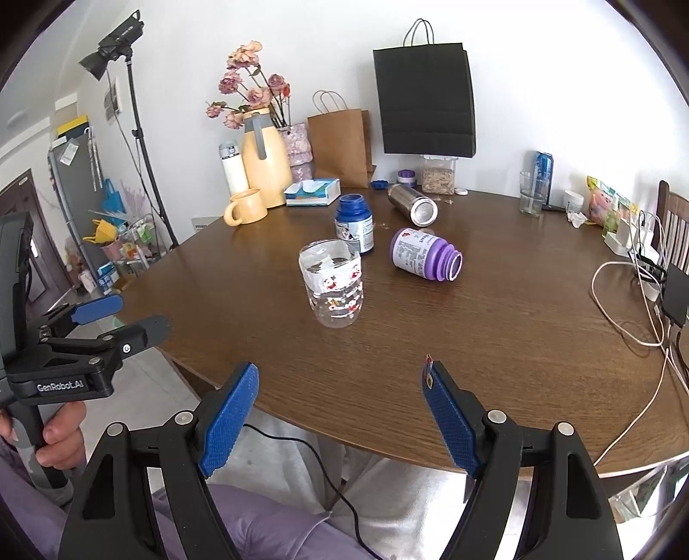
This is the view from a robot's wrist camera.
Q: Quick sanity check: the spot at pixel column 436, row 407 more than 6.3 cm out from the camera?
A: yes
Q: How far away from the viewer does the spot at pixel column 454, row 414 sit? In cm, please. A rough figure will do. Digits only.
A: 8
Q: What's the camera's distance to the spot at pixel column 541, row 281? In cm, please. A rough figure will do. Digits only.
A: 34
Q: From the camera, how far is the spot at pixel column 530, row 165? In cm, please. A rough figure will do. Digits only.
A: 58
